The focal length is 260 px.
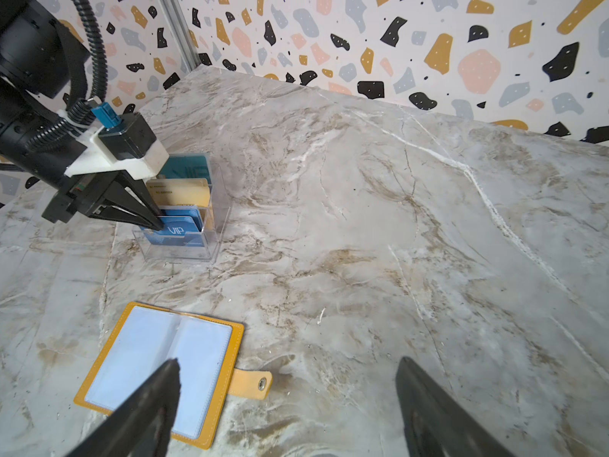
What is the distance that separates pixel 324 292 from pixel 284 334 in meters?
0.062

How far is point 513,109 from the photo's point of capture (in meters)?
0.422

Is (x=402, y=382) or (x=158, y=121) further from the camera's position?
(x=158, y=121)

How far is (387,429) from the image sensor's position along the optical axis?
22.7cm

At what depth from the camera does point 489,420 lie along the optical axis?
225 mm

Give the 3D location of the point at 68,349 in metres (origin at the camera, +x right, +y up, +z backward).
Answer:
(-0.282, -0.135, -0.288)

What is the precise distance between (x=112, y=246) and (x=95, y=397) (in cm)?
19.5

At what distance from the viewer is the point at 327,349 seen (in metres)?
0.265

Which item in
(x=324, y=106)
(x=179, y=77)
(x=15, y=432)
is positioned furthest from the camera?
(x=179, y=77)

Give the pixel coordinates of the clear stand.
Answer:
(182, 255)

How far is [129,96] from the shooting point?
0.620 meters

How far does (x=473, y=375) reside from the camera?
244 millimetres

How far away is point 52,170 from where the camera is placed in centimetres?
22.9

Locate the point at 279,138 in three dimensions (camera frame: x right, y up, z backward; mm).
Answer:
(-48, 155, -467)

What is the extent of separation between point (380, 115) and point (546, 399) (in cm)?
41.2

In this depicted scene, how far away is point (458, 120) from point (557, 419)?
1.260 feet

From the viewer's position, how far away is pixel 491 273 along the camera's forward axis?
29.4 centimetres

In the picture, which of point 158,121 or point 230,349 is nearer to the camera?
point 230,349
